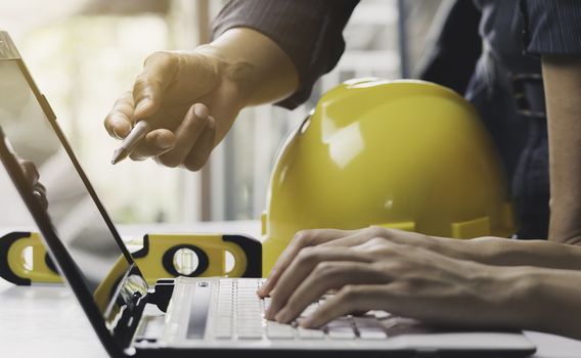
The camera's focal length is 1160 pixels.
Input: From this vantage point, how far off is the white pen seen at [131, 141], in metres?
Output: 0.986
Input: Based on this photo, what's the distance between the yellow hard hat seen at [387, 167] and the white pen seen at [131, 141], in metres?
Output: 0.274
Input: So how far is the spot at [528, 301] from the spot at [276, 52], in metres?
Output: 0.576
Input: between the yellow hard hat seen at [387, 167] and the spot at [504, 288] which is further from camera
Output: yellow hard hat seen at [387, 167]
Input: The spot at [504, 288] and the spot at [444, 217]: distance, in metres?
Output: 0.319
